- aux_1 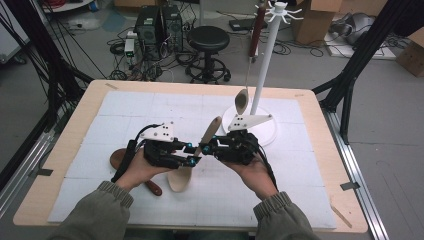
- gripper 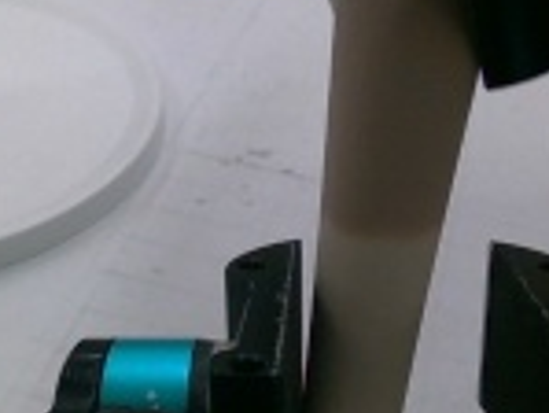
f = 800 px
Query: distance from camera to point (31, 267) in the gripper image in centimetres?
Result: 29.2 cm.
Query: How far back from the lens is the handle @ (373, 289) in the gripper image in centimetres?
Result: It's about 8.7 cm away.
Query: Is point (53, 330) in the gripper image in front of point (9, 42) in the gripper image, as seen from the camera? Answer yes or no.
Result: Yes.
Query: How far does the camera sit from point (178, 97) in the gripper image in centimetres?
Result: About 38.5 cm from the camera.
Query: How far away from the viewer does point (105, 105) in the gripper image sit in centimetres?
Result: It's about 35.6 cm away.
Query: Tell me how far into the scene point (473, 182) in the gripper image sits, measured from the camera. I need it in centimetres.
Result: I'd say 35.3 cm.
